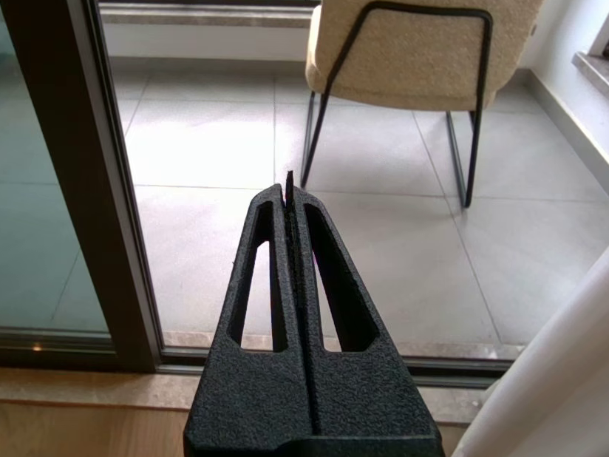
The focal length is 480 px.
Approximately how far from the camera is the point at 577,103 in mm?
2012

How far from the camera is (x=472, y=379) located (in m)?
1.226

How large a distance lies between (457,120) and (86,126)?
174.9 cm

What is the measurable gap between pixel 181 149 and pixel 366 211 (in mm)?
766

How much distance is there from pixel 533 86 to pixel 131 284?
6.887 feet

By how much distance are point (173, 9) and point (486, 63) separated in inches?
59.94

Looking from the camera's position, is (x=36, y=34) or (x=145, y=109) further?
(x=145, y=109)

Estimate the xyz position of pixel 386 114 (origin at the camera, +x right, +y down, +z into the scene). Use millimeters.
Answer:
(341, -488, 2118)

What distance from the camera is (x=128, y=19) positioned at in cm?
217.9

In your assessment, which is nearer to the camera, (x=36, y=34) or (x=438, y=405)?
(x=36, y=34)

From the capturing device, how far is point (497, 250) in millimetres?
1595

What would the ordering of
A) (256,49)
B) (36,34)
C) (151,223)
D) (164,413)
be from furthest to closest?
(256,49) > (151,223) > (164,413) > (36,34)

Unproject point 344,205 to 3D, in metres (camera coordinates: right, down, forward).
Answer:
(0.129, -0.076, 1.688)

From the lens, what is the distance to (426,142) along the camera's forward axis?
1994 millimetres

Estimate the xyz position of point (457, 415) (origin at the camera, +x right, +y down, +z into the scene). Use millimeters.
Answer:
(345, 432, 1149)

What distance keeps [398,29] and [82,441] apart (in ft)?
4.253

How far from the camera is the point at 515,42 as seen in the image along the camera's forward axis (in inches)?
51.79

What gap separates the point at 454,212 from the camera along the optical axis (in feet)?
5.605

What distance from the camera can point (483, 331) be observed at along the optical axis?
4.480 feet

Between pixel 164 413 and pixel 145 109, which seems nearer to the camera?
pixel 164 413

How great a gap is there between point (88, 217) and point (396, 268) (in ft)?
3.214

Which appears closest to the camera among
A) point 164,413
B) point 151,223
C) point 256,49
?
point 164,413

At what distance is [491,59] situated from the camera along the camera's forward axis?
136.4cm
